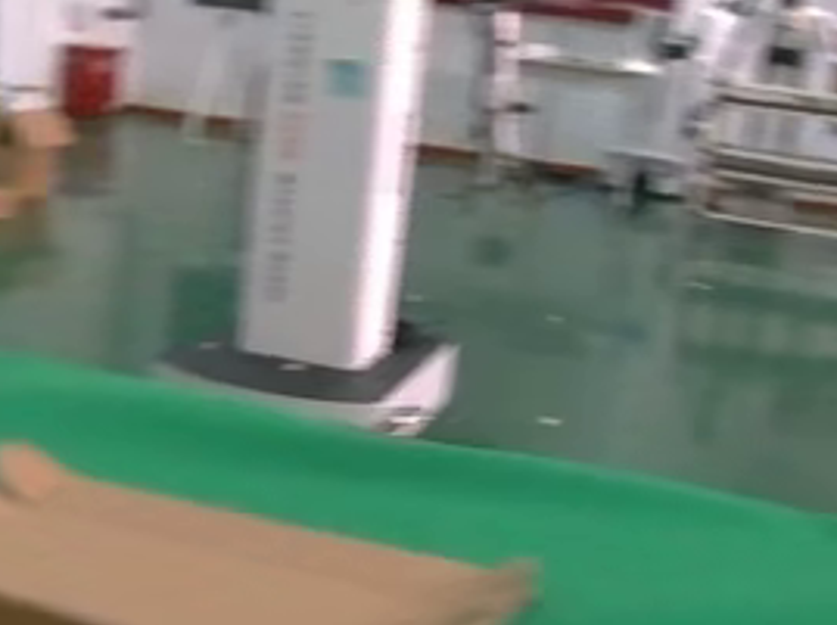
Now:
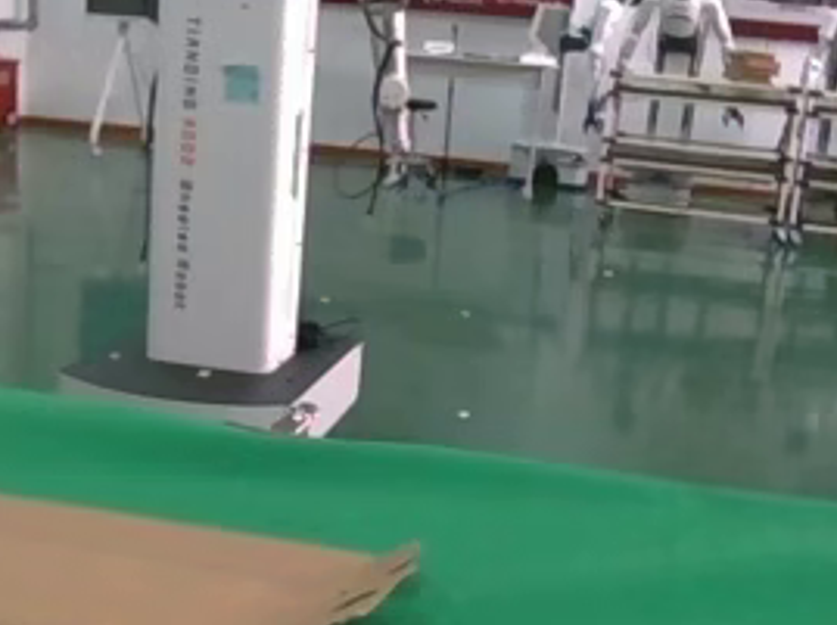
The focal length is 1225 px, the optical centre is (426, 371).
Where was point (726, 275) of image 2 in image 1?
[822, 292]
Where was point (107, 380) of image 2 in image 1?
[201, 369]
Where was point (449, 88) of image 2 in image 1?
[547, 92]
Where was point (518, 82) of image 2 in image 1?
[616, 88]
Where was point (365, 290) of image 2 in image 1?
[455, 291]
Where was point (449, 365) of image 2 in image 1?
[537, 371]
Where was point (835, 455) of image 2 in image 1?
out of view
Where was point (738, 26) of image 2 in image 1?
out of view
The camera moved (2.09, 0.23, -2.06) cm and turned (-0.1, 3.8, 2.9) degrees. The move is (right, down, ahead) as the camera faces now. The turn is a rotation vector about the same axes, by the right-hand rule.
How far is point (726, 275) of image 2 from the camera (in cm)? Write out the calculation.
Same point in image 1: (822, 292)
Lens distortion: small
Without the rotation = (822, 292) rotated by (0.1, -3.8, -2.9) degrees = (730, 274)
Shift in x = 730 − 726 = 4 px, too small to triangulate
Estimated depth ≈ 507.5 cm
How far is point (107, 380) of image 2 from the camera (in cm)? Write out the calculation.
Same point in image 1: (201, 369)
Lens distortion: small
Without the rotation = (201, 369) rotated by (0.1, -3.8, -2.9) degrees = (116, 380)
Shift in x = 116 − 107 = 9 px, too small to triangulate
Estimated depth ≈ 252.9 cm
